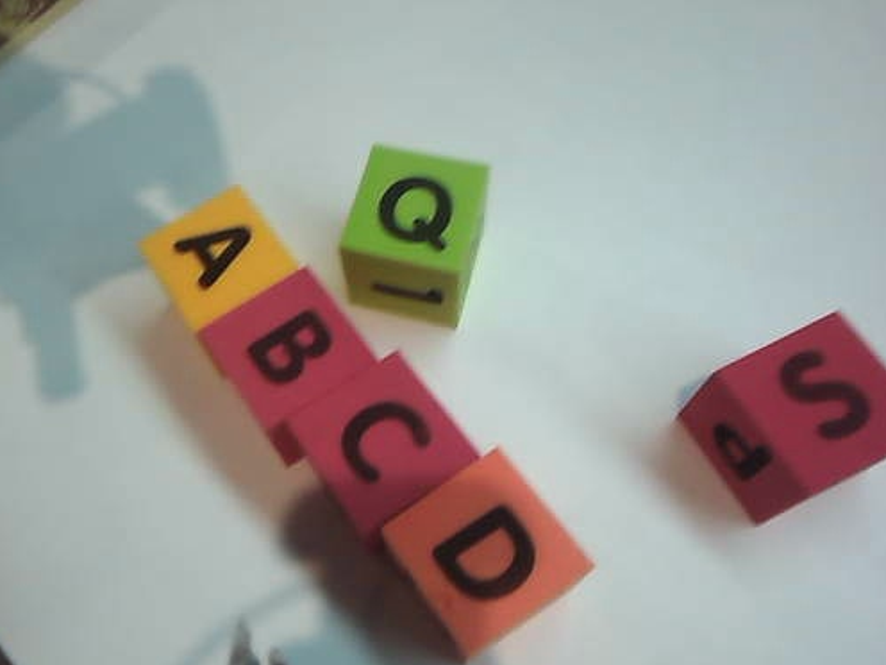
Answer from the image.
### Tearing strips off a print of this image starting at its bottom, which of the yellow-orange block seen at (213, 258) or the orange block seen at (488, 556) is torn away first?
The orange block

### If someone meant to list the orange block seen at (488, 556) and the yellow-orange block seen at (213, 258) from left to right but mistakenly went right to left, which would they name first, the yellow-orange block seen at (213, 258) or the orange block seen at (488, 556)?
The orange block

### Turning the image 90 degrees counterclockwise, in which half would the yellow-orange block seen at (213, 258) land, bottom or top?
Bottom

### Seen from the camera, in which direction would pushing the orange block seen at (488, 556) sideways first bring it nearer to the pink-red block seen at (797, 415): right or left?
Right

### Scanning the picture left to right like English text, which would you reach first, the pink-red block seen at (797, 415) or the lime green block seen at (408, 249)?
The lime green block

